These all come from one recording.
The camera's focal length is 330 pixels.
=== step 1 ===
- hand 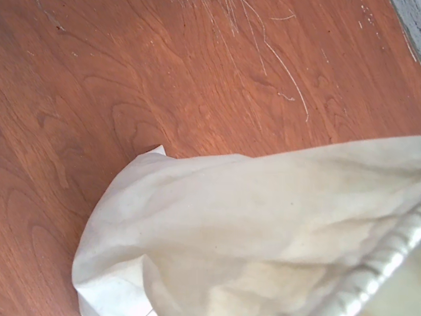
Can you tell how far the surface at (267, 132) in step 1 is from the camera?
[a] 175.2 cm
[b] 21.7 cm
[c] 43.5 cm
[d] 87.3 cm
c
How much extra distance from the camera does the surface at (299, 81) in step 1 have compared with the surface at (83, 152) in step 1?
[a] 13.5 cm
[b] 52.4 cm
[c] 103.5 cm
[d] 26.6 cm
a
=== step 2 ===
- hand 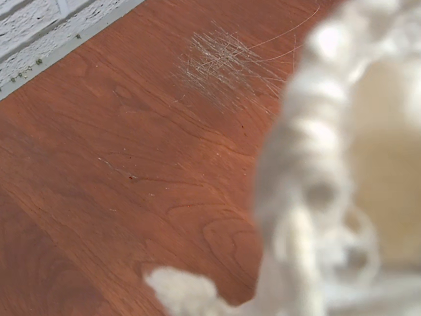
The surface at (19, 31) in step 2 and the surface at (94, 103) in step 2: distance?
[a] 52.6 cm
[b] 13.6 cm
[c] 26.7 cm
b
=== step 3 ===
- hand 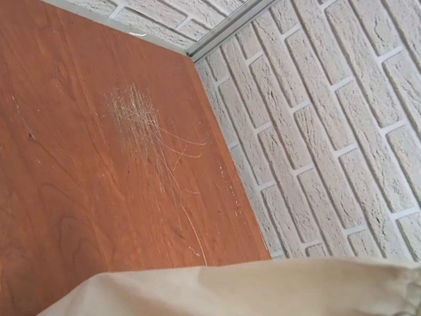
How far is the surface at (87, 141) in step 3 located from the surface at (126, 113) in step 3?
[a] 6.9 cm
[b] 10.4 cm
b
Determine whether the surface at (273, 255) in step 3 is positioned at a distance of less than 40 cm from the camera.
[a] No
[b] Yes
a
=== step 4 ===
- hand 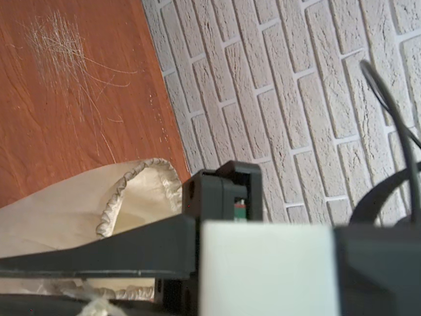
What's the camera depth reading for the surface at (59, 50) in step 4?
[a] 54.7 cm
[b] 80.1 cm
a
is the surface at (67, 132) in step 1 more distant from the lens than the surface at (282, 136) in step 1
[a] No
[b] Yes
a
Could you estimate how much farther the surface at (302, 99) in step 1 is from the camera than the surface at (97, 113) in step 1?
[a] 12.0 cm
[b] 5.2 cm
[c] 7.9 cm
a
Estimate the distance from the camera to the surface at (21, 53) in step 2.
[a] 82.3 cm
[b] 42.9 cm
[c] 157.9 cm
b
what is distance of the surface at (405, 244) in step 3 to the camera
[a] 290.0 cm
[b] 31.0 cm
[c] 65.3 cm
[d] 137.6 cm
c
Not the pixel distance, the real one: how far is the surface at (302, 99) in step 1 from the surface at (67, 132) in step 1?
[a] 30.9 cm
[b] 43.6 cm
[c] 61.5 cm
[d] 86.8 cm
a
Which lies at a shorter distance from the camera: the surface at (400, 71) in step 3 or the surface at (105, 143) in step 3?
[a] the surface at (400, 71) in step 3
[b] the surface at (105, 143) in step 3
b
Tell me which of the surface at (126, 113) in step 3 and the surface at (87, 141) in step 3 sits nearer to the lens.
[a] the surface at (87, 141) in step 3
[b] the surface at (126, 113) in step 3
a
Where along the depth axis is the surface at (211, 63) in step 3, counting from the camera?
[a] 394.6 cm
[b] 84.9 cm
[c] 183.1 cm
b
